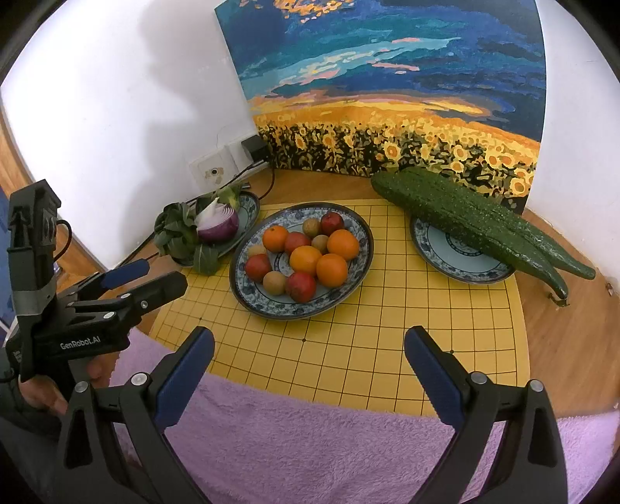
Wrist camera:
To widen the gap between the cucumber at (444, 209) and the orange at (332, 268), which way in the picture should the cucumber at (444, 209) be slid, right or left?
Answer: right
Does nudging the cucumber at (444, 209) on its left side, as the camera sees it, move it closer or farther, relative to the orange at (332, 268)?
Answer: farther
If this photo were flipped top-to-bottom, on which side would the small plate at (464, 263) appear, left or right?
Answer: right
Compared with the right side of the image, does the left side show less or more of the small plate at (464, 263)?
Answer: less
